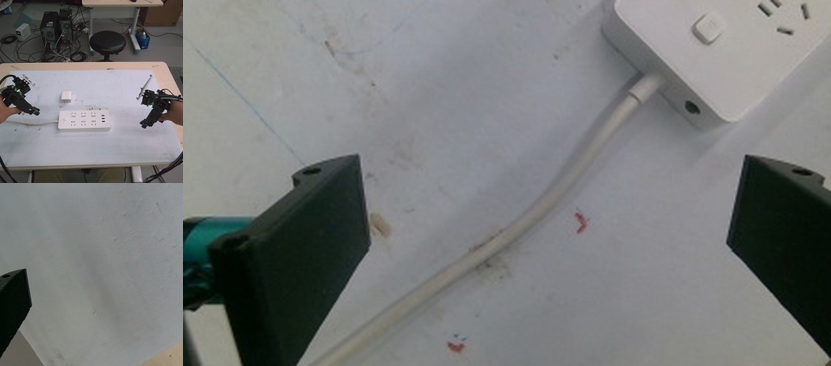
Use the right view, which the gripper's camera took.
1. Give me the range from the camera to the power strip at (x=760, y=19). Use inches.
7.7 in
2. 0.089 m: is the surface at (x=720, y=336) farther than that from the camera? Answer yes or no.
yes
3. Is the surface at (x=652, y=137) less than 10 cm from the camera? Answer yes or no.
no
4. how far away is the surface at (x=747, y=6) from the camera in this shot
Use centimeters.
19.5 cm
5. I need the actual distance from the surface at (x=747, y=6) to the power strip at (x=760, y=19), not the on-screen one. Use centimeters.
0.9 cm
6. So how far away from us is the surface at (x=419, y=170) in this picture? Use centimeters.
22.6 cm
